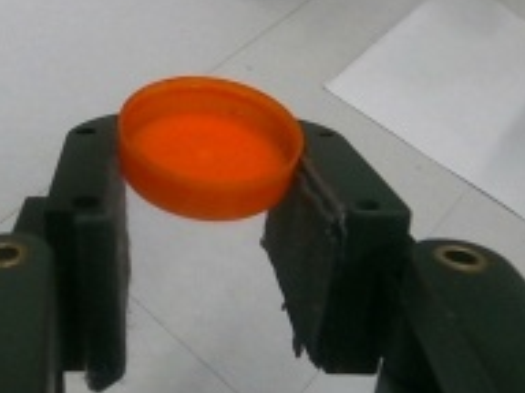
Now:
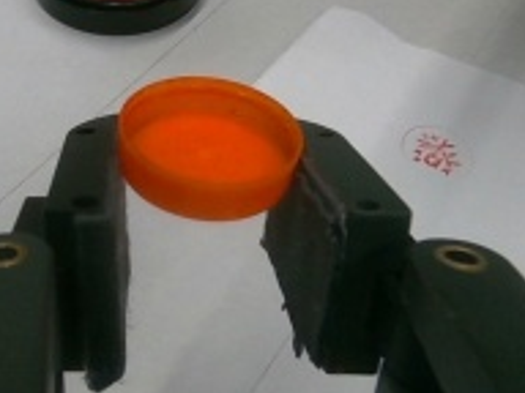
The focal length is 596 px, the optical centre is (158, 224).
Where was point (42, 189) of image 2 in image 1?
hidden
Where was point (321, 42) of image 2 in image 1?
[444, 12]
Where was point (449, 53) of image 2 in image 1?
out of view
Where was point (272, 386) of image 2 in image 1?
hidden
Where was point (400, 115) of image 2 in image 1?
[519, 84]
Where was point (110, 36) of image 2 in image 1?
out of view
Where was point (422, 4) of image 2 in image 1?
out of view
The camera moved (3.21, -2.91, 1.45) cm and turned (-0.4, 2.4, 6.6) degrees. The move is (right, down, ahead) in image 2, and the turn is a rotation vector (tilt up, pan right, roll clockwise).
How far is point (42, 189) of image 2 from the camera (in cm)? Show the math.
Same point in image 1: hidden, so can't triangulate
Depth by eye ≈ 18.4 cm
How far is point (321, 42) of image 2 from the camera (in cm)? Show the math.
Same point in image 1: (444, 12)
Lens distortion: small
Corrected for the turn = (444, 12) rotated by (0.4, -2.4, -6.6) degrees = (389, -18)
Disparity in x = 389 − 321 = 68 px
Pixels from centre = 389 − 158 = 231 px
Depth = (focal length × move right − pixels from centre × move ahead) ÷ disparity = (596 × 3.21 − 231 × 1.45) ÷ 68 = (1913.16 − 334.95) ÷ 68 = 1578.21 ÷ 68 = 23.2 cm
